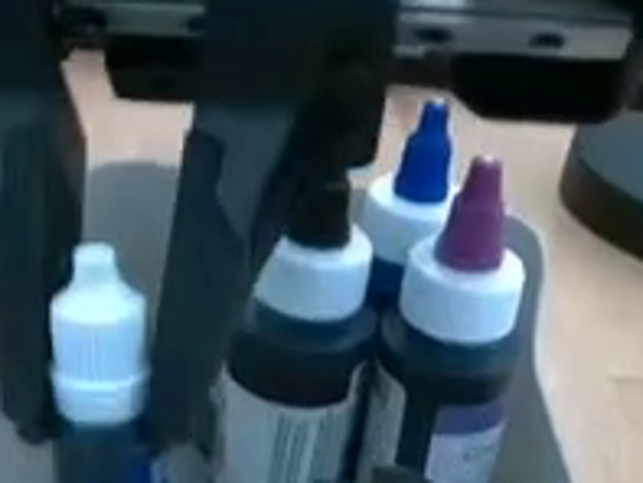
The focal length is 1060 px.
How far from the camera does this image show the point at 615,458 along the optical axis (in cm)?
35.6

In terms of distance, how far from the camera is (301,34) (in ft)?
0.559

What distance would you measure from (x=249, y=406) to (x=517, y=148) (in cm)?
37.7

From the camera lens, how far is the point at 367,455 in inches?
10.35

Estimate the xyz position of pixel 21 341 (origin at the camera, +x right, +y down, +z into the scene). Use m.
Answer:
(-0.049, 0.016, 0.169)

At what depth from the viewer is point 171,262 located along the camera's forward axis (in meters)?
0.173

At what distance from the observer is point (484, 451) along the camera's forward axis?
252 millimetres

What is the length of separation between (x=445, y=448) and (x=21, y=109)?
0.128 meters

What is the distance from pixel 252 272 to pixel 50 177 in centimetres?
3.7

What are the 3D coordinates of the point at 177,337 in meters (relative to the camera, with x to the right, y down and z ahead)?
(-0.023, 0.016, 0.171)

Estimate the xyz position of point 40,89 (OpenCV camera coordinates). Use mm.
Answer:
(-47, -25, 176)

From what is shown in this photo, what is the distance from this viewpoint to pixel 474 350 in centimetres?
24.3

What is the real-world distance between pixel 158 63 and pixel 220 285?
1.91 inches

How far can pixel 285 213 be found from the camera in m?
0.181

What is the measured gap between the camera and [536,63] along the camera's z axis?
19.7 cm

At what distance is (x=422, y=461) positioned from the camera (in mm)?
250

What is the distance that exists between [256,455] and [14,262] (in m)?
0.105
